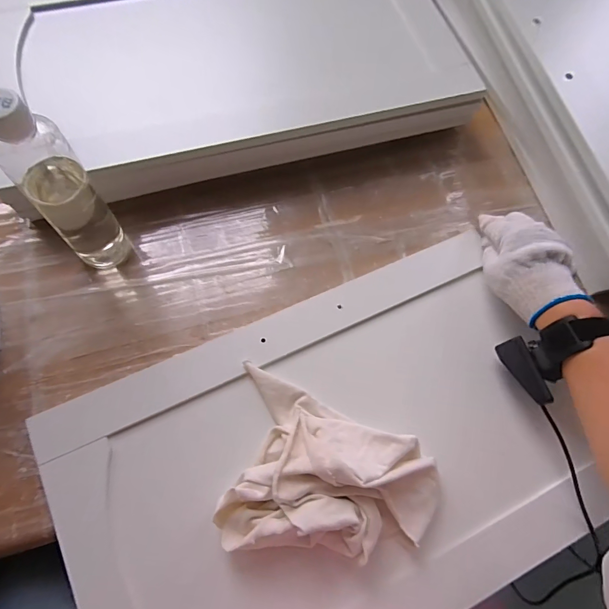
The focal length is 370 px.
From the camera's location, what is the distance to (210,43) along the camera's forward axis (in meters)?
0.651

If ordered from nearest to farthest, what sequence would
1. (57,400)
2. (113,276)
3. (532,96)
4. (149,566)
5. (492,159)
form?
(149,566) < (57,400) < (113,276) < (532,96) < (492,159)

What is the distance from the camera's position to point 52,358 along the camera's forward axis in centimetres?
39.0

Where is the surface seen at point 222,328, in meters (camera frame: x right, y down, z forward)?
(-0.095, 0.029, 0.422)

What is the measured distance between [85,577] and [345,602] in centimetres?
23.5

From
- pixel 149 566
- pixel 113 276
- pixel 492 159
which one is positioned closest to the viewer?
pixel 149 566

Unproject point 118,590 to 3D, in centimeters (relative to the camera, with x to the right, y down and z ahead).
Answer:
(-16.7, 25.6, 29.6)

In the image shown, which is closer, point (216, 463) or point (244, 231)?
point (216, 463)

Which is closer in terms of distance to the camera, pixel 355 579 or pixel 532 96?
pixel 355 579

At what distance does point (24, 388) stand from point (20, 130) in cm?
24.7

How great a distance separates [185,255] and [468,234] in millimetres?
346

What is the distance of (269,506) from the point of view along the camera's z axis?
32.7 centimetres

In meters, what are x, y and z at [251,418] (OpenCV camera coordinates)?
(-0.056, 0.120, 0.372)

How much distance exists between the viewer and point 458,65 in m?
0.538

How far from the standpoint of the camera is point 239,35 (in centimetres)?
66.3

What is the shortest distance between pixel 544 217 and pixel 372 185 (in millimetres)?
230

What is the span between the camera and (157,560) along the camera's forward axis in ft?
1.029

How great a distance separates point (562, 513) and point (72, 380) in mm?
515

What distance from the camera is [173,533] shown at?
1.071 ft

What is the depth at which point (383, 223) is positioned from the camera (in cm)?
50.2

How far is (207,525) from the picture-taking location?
13.12 inches

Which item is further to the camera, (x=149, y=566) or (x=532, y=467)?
(x=532, y=467)

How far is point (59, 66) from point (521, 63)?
0.595 metres
